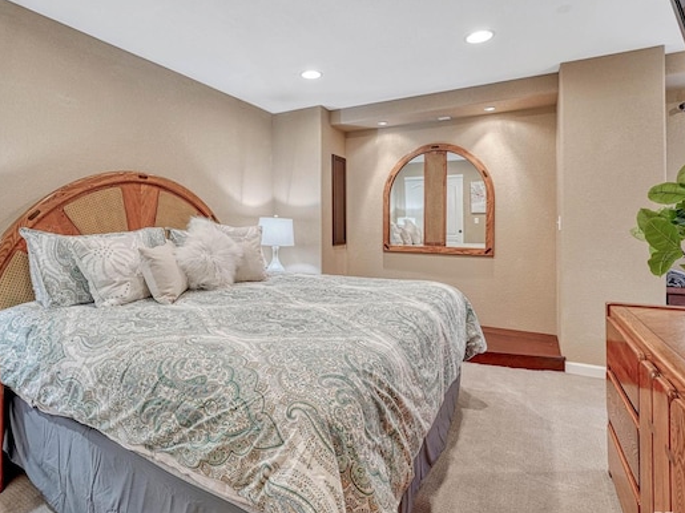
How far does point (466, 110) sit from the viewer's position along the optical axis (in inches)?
161

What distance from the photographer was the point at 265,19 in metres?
2.46

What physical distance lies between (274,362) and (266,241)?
2.78 metres

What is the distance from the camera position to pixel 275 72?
3324 millimetres

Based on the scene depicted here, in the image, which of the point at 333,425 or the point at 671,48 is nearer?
the point at 333,425

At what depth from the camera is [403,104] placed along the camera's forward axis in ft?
13.7

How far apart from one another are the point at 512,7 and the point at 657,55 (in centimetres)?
144

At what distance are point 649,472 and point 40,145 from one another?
3.30 m

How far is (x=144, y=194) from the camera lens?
2.90 m

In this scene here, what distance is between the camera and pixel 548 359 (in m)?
3.46

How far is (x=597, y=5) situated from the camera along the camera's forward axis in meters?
2.49

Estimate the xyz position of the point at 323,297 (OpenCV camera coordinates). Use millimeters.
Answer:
(-117, 238, 2341)

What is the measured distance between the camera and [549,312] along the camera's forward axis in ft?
13.7

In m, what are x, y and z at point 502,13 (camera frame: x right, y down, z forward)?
(1.00, -1.54, 2.54)

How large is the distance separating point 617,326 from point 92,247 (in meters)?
2.66

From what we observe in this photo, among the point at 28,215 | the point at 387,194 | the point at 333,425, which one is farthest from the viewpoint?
the point at 387,194

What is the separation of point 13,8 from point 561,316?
4.51 metres

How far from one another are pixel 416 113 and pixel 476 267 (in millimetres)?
1778

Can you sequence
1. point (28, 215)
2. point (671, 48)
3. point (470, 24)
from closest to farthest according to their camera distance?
point (28, 215) < point (470, 24) < point (671, 48)

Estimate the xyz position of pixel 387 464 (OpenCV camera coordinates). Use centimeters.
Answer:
(13, 64, 125)

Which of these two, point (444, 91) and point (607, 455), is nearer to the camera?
point (607, 455)

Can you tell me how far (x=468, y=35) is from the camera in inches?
111

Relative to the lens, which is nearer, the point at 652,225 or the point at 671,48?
the point at 652,225
